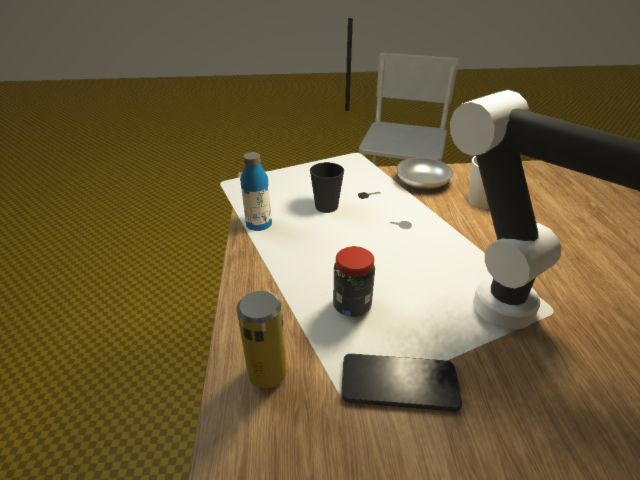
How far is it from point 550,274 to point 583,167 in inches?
10.96

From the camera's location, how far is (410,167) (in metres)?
1.034

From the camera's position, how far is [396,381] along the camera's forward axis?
56.3cm

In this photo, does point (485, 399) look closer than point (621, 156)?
No

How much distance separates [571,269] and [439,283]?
24.5 cm

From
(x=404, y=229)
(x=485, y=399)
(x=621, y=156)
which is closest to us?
(x=621, y=156)

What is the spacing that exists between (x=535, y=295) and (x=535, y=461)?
0.820 ft

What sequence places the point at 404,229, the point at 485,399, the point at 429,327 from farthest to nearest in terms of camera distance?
the point at 404,229, the point at 429,327, the point at 485,399

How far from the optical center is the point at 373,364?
1.918 feet

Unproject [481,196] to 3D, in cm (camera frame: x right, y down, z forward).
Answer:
(33.9, -9.1, 89.5)

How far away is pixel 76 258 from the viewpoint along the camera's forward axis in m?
2.266

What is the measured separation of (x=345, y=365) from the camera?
583 mm

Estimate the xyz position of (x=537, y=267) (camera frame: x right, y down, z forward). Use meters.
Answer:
(0.294, 0.037, 0.576)

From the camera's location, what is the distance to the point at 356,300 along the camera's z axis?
0.637m

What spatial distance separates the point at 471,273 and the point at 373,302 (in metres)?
0.192

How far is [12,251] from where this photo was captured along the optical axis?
2.317m

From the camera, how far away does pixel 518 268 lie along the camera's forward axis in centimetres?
58.0

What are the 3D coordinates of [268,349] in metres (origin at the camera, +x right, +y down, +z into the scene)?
(-0.062, 0.132, 0.516)

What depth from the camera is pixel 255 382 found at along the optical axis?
0.558 m

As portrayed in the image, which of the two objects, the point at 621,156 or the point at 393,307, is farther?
the point at 393,307

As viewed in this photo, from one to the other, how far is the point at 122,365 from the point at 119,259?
0.723m

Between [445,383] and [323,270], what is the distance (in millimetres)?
285
